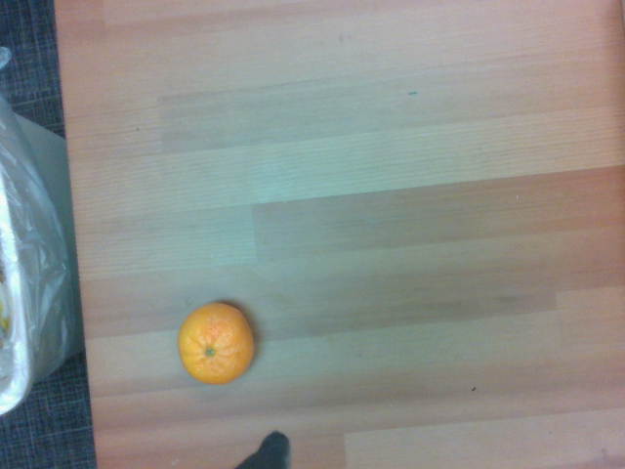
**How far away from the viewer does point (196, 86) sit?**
I'd estimate 0.438 m.

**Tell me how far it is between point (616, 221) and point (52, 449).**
Roughly 0.853 m in a straight line.

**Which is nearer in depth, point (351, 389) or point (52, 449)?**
That would be point (351, 389).

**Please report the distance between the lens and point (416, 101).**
That's 0.436 m.

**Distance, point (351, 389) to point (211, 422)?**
Approximately 0.104 m.

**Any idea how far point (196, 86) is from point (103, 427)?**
My estimate is 0.258 m.

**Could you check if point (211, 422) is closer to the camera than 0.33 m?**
No.

